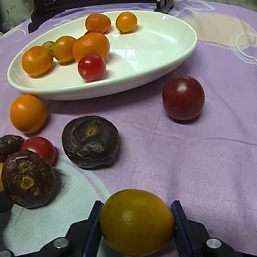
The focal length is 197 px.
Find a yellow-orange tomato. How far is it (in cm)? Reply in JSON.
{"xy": [137, 222], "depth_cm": 9.2}
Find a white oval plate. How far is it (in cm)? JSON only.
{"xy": [162, 40], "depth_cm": 25.0}
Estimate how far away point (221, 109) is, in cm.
17.5
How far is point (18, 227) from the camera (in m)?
0.126
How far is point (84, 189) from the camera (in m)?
0.141
